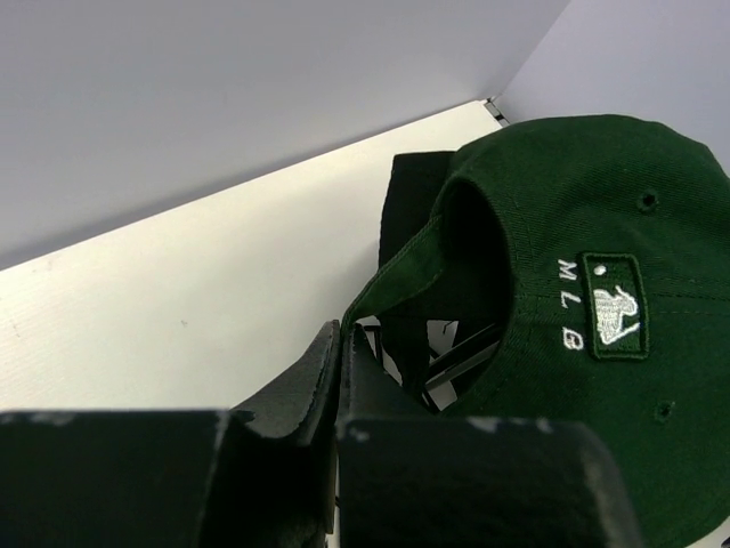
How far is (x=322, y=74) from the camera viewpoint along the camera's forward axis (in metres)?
0.35

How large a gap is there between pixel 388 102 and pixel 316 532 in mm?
427

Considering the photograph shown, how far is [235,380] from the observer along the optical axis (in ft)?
1.05

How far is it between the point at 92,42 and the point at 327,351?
0.21 meters

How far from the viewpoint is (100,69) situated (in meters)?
0.23

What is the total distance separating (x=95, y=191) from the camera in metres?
0.31

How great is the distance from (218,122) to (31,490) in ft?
1.08

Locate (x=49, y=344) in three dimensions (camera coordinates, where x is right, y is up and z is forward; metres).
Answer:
(-0.205, -0.043, 0.291)

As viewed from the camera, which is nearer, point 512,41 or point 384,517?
point 384,517

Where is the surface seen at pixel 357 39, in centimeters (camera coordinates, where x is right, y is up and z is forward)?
(-0.4, 18.0, 33.6)

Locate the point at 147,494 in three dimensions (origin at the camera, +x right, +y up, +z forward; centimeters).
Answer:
(-1.4, -1.4, 3.0)

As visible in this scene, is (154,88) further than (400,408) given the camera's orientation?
Yes

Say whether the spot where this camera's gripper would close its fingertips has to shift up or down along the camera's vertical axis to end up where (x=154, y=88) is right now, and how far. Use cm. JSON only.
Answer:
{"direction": "up", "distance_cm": 13.0}

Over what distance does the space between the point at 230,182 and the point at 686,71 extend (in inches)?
18.09

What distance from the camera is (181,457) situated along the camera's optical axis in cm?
3.1

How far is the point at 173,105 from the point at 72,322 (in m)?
0.16

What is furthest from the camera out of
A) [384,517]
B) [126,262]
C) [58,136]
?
[126,262]

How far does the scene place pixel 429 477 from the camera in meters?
0.03

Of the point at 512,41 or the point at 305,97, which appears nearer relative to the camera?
the point at 305,97

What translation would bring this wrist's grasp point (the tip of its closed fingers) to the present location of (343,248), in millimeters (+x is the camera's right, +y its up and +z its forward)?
(-12, 44, 250)

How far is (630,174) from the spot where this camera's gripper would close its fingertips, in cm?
10.6

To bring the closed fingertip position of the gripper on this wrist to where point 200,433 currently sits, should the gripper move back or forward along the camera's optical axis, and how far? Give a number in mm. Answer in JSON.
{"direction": "back", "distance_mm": 117}

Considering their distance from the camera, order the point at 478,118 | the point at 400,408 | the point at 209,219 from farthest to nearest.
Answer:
the point at 478,118
the point at 209,219
the point at 400,408

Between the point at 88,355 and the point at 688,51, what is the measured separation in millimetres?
589

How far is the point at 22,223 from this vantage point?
0.29m

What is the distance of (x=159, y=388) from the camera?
301 mm

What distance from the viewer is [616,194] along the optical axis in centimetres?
14.6
